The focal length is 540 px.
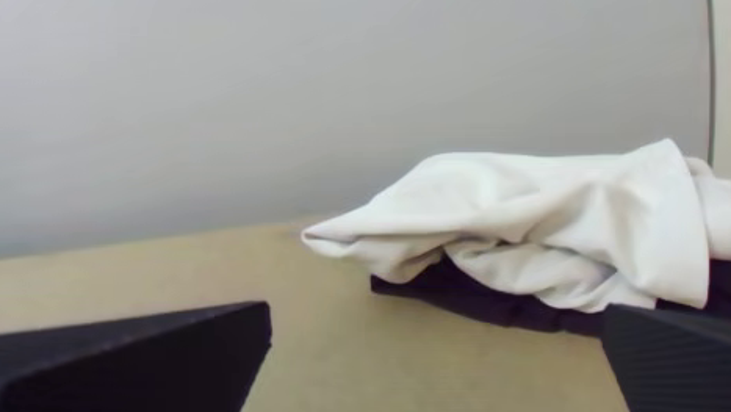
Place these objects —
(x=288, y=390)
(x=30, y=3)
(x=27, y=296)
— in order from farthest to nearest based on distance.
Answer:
(x=30, y=3)
(x=27, y=296)
(x=288, y=390)

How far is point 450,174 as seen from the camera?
1.203ft

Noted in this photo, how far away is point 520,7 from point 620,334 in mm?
566

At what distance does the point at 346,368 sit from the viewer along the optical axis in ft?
1.052

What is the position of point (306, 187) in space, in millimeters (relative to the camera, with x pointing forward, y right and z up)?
(619, -69, 21)

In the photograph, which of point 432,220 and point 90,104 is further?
point 90,104

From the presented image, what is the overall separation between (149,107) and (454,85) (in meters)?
0.352

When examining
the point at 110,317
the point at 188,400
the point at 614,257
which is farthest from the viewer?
the point at 110,317

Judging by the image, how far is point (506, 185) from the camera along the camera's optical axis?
1.126 ft

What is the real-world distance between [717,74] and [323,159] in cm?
56.4

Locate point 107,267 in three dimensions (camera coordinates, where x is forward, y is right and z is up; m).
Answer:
(0.508, -0.268, -0.064)

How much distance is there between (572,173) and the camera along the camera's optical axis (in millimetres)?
373

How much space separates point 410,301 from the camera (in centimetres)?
38.5

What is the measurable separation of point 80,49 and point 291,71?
0.834ft

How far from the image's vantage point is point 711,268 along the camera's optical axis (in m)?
0.266

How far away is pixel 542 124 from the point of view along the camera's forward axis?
630 mm

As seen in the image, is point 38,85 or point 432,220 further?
point 38,85

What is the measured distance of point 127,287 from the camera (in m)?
0.463

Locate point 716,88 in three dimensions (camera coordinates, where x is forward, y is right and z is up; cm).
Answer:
(64.1, 49.9, 16.7)

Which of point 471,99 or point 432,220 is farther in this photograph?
point 471,99

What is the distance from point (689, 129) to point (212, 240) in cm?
64.2

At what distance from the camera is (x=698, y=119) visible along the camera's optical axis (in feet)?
2.151

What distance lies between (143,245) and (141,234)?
0.061 meters
